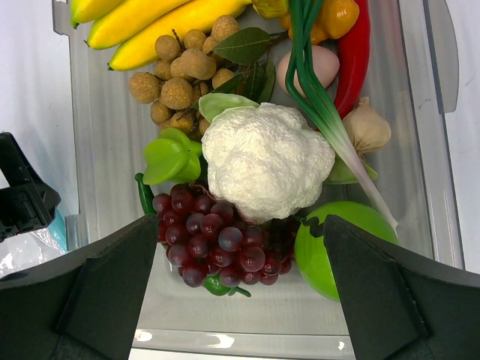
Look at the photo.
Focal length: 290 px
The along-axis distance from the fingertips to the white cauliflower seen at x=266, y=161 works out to 81 millimeters.
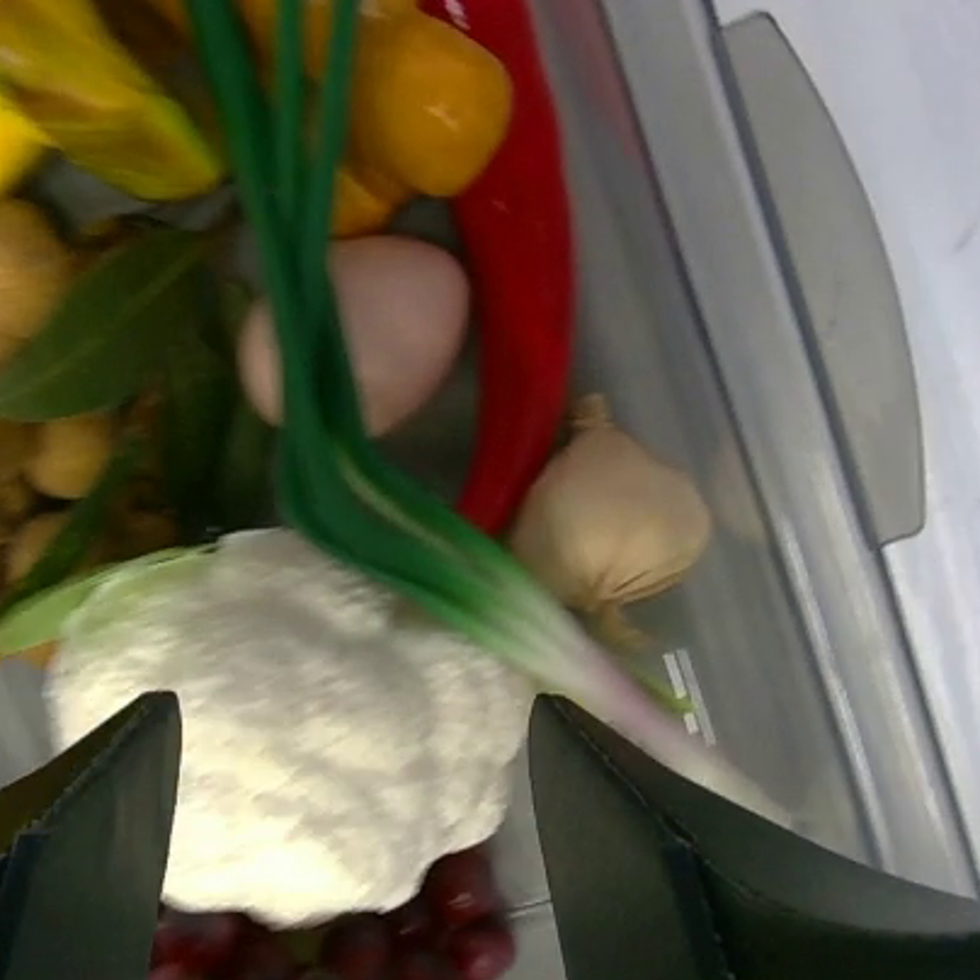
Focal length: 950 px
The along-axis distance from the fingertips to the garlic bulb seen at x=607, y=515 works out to 74 millimeters.
